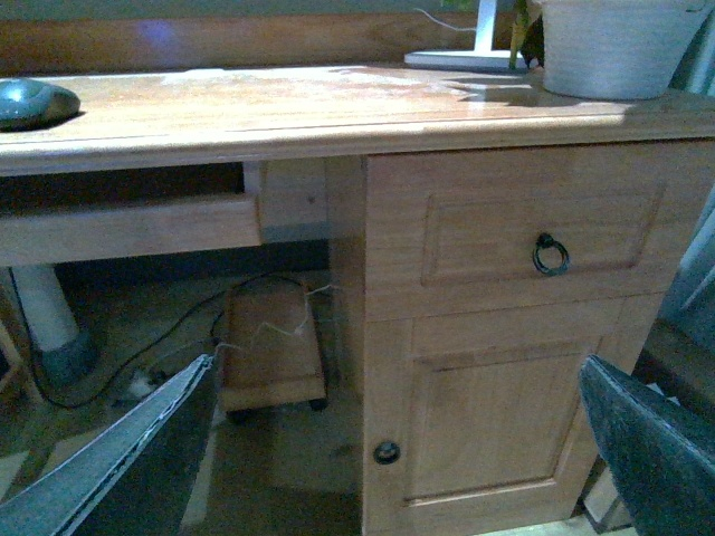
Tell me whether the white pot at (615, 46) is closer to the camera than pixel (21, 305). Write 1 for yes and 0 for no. 1
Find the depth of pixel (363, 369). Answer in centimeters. Pixel (363, 369) sits 56.8 centimeters from the camera.
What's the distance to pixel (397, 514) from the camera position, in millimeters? Measured from the camera, pixel (397, 514) is 760 millimeters away.
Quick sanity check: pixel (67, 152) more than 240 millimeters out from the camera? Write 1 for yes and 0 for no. 1
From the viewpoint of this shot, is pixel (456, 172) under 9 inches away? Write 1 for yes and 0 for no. 0
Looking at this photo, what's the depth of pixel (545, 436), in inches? From where the picture was taken, pixel (545, 436) is about 28.2 inches away.
